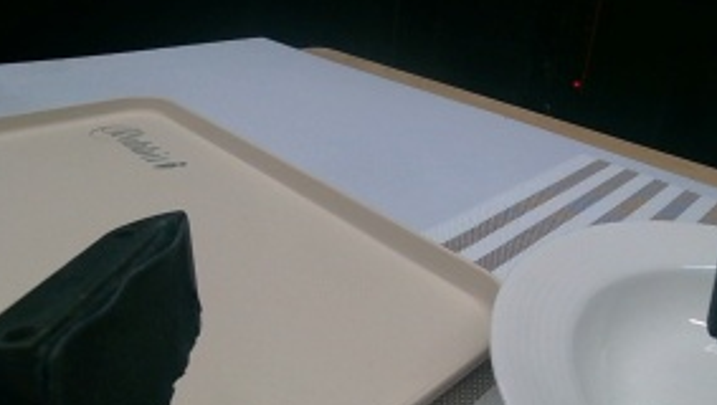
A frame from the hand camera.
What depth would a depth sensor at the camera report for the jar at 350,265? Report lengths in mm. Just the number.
not in the image
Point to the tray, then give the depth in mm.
285,312, 246 mm
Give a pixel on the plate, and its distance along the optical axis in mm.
627,375, 205 mm
